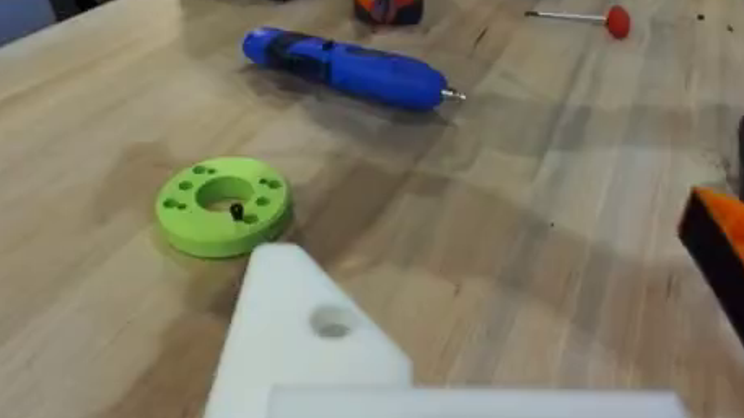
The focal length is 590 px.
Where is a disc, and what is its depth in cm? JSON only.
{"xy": [215, 231], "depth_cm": 37.7}
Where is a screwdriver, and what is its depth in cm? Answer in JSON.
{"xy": [386, 77], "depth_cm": 52.1}
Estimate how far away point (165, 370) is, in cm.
31.8
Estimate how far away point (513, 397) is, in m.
0.102
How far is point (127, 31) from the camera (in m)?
0.642
